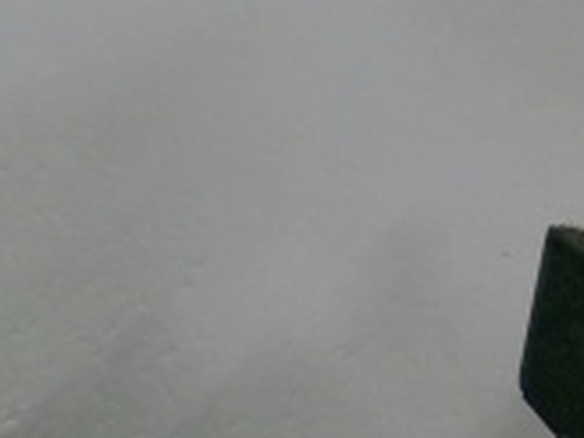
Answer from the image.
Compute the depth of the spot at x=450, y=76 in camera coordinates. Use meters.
Maybe 0.163 meters.
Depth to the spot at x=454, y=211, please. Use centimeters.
14.7 centimeters.
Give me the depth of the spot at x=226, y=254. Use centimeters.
About 13.9 centimeters.
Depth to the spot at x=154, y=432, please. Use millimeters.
Depth: 122 millimeters.
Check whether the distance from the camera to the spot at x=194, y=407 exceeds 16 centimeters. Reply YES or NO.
NO
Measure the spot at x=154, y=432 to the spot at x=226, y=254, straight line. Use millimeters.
35 millimeters or so.
